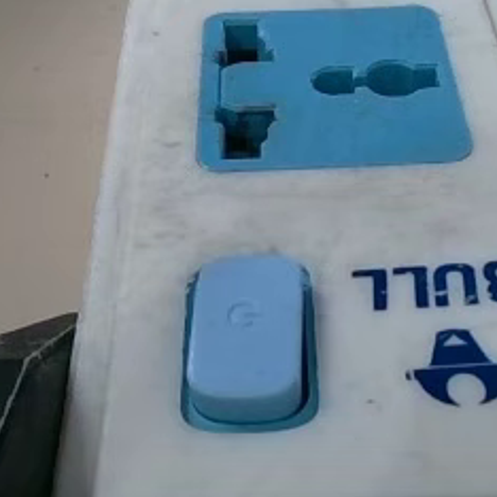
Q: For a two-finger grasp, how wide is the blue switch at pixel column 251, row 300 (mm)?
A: 11 mm
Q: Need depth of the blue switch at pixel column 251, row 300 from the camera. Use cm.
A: 8.0 cm
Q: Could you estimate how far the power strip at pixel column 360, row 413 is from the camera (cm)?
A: 7.5 cm
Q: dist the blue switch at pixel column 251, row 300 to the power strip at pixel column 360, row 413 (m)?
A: 0.015 m
